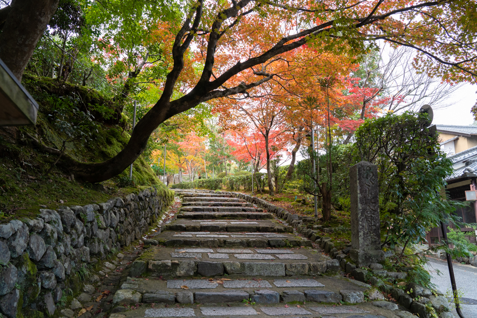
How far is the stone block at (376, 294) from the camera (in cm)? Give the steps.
Opposite edges: (365, 295), (383, 294)
Physical span ≈ 26.9 cm
Span in pixels = √((383 − 365)² + (295 − 294)²) = 18 px
Focal length ≈ 260 px
Distance from the camera = focal length × physical span / span in pixels = 260 × 26.9 / 18 = 388.6 cm
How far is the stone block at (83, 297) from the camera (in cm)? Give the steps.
Opposite edges: (76, 297), (91, 297)
Physical span ≈ 18.3 cm
Span in pixels = 91 − 76 = 15 px
Distance from the camera = focal length × physical span / span in pixels = 260 × 18.3 / 15 = 317.2 cm
